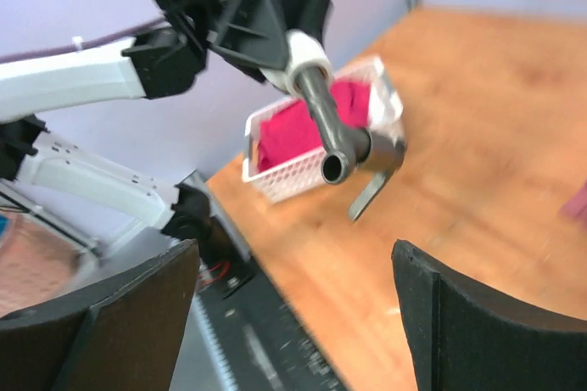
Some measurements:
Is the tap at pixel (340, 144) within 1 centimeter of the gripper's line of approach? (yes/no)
No
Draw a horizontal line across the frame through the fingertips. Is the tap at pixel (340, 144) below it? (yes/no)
No
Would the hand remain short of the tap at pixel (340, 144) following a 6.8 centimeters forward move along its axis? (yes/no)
Yes
